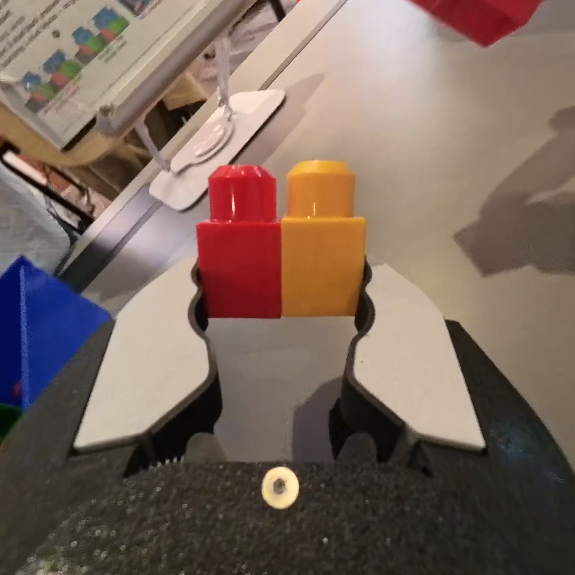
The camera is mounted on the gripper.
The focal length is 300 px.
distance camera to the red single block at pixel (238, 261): 11.2 centimetres.
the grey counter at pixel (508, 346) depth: 15.0 centimetres.
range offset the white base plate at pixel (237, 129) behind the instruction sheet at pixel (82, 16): 16.3 centimetres.
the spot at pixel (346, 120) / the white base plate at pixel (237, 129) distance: 19.1 centimetres.
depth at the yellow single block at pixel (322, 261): 11.2 centimetres.
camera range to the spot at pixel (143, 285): 35.7 centimetres.
